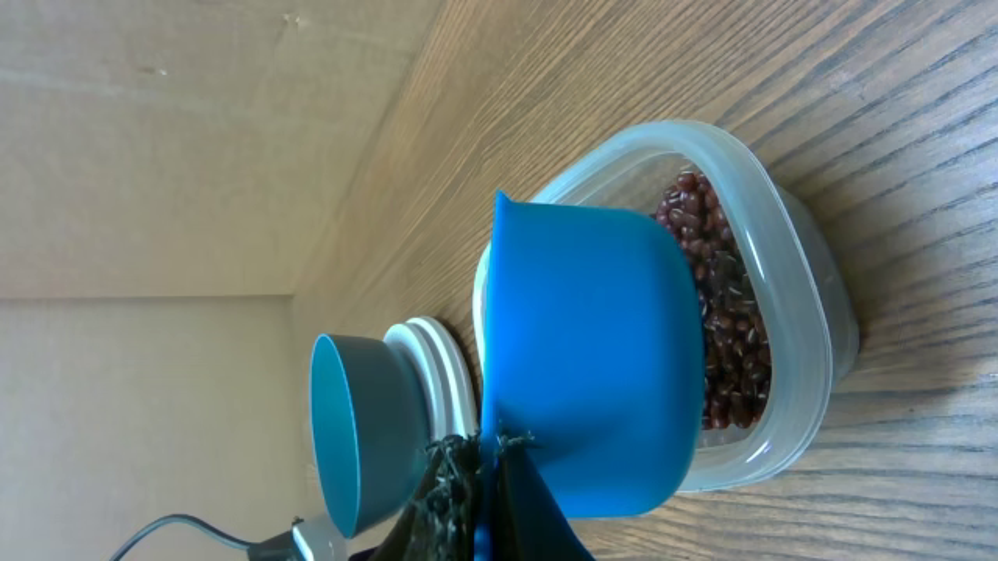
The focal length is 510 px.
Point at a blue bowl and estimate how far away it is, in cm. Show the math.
Pixel: (365, 391)
Edges: (362, 338), (378, 521)
Apparent size = √((378 - 362)² + (521 - 338)²) = 184 px
Physical size ≈ 13.9 cm
Depth = focal length × physical size / apparent size = 510 × 13.9 / 184 = 38.5 cm
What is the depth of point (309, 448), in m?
1.085
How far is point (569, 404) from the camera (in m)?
0.096
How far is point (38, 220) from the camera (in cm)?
68.1
